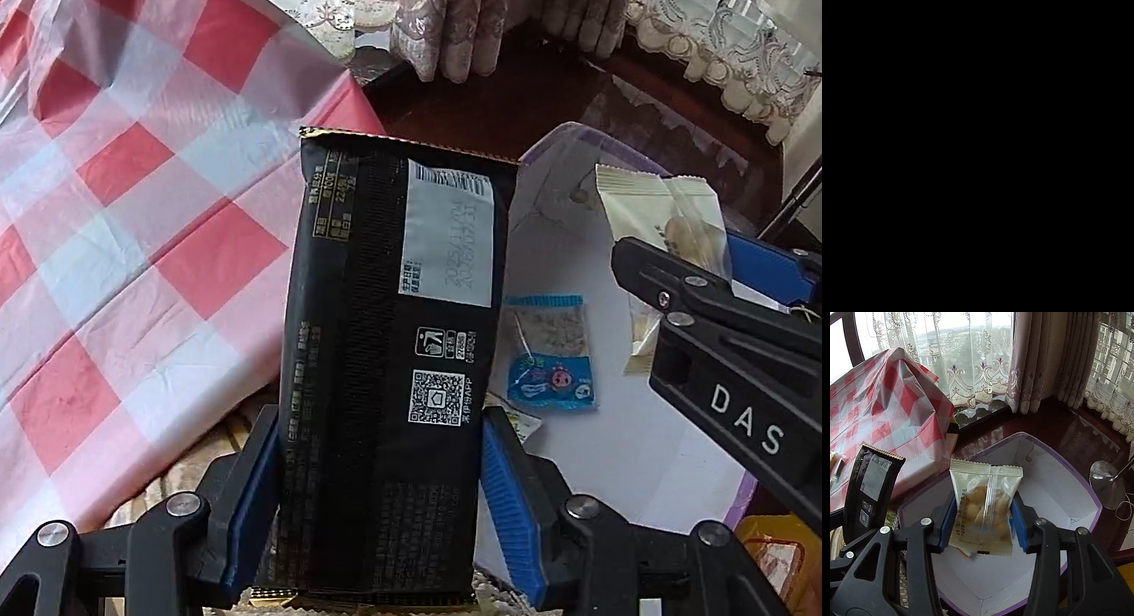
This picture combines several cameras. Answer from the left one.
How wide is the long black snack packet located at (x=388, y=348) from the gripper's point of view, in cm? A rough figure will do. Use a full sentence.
Side to side, the width of the long black snack packet located at (x=388, y=348) is about 5 centimetres.
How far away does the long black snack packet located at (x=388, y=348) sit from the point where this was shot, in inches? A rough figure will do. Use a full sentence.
From the viewpoint of this photo, the long black snack packet located at (x=388, y=348) is 4 inches away.
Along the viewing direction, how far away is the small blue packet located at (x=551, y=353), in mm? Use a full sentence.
The camera sees the small blue packet located at (x=551, y=353) at a depth of 343 millimetres.
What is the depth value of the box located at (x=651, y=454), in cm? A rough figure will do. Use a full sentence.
From where the picture was taken, the box located at (x=651, y=454) is about 32 centimetres away.
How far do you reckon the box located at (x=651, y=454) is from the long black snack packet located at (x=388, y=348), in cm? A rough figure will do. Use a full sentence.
Measured point to point, the box located at (x=651, y=454) and the long black snack packet located at (x=388, y=348) are 32 centimetres apart.
